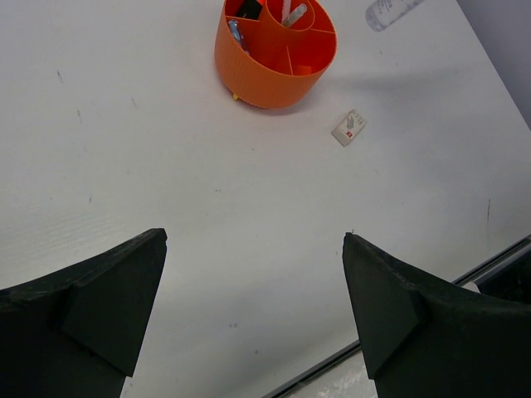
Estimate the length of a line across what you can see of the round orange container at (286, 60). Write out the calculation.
Real size ~ 15.3 cm
Edges: (215, 54), (334, 54)
Size in pixels = 334 - 215 = 119 px
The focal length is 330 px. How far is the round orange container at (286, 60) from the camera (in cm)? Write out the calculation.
Depth = focal length * real size / size in pixels = 330 * 15.3 / 119 = 42.4 cm
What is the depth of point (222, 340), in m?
0.36
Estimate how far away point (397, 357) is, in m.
0.09
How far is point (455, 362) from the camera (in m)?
0.06
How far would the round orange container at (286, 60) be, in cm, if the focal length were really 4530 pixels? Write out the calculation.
Depth = focal length * real size / size in pixels = 4530 * 15.3 / 119 = 582.4 cm
